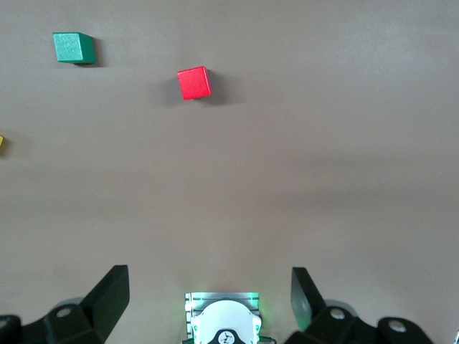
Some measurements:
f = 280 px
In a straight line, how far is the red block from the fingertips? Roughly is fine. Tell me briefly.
The separation between the fingertips and the red block measures 43 centimetres.
